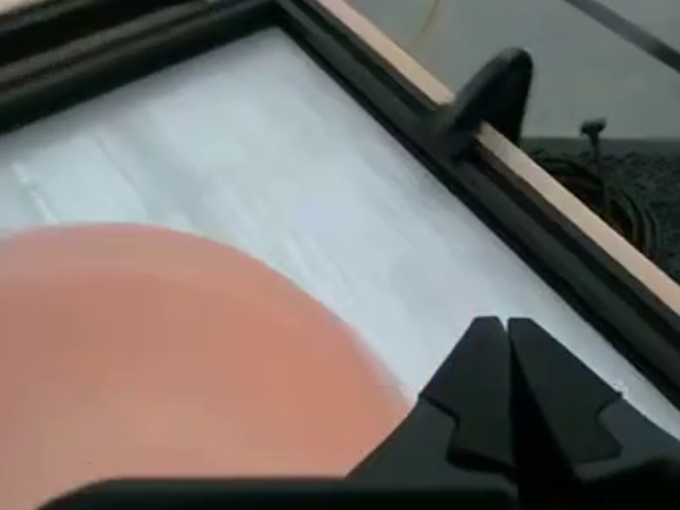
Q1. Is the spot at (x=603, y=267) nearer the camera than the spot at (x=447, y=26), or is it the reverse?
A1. the spot at (x=603, y=267)

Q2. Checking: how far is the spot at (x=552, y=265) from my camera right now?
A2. about 10.4 inches

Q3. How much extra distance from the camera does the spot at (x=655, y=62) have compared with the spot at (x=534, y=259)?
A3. about 60.0 inches

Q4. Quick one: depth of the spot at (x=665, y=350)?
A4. about 9.2 inches

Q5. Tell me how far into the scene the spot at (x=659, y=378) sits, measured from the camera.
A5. about 9.2 inches

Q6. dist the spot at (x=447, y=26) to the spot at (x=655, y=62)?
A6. about 25.1 inches

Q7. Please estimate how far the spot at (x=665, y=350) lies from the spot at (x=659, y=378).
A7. about 0.4 inches

